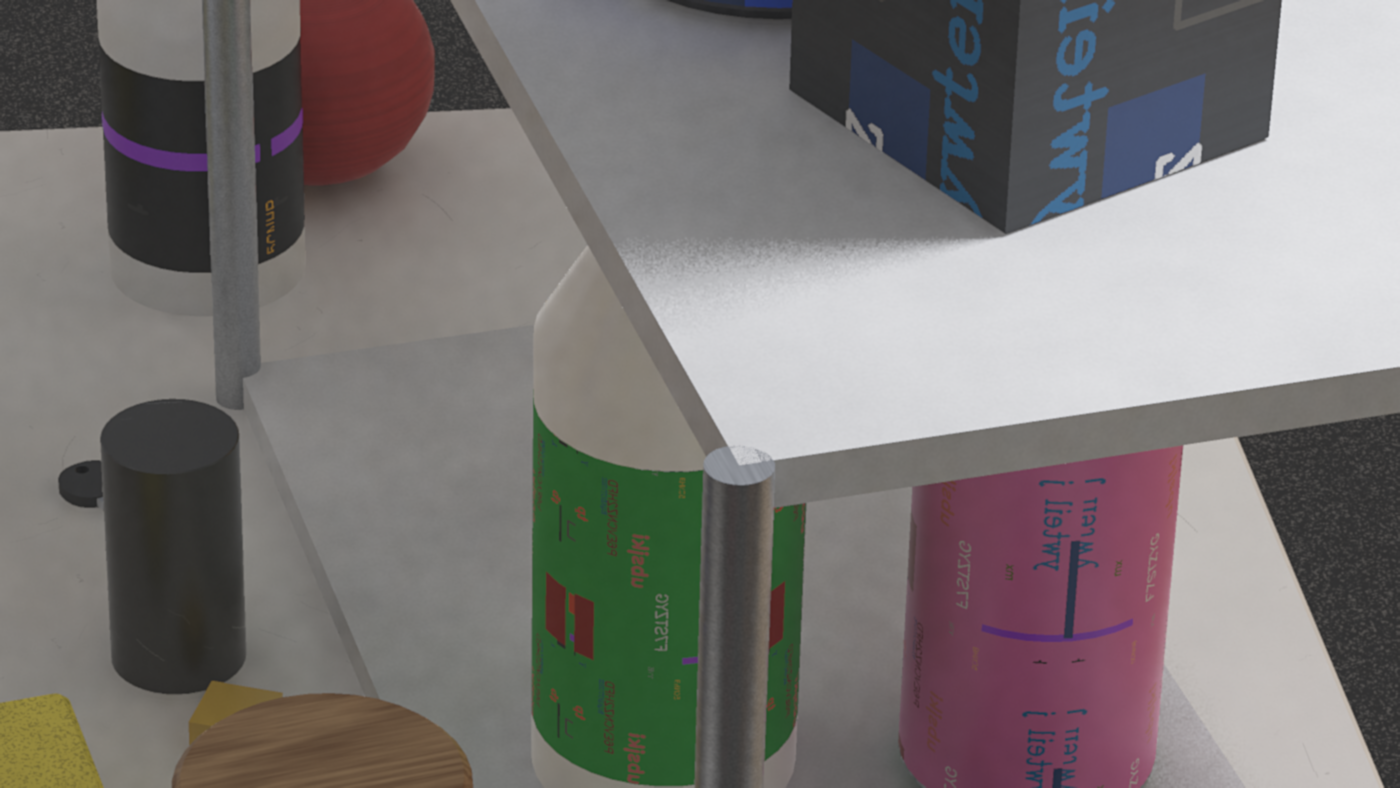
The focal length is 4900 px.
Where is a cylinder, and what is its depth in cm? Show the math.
Pixel: (174, 545)
Edges: (168, 399), (178, 694)
Size in pixels = √((178 - 168)² + (694 - 399)²) = 295 px
Physical size ≈ 7.8 cm
Distance = focal length × physical size / size in pixels = 4900 × 7.8 / 295 = 129.6 cm
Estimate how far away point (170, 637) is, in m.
1.29
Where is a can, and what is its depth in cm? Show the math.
Pixel: (1039, 624)
Edges: (905, 608), (1167, 622)
Size in pixels = √((1167 - 905)² + (622 - 608)²) = 262 px
Physical size ≈ 6.5 cm
Distance = focal length × physical size / size in pixels = 4900 × 6.5 / 262 = 121.6 cm
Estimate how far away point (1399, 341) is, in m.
0.95
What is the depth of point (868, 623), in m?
1.31
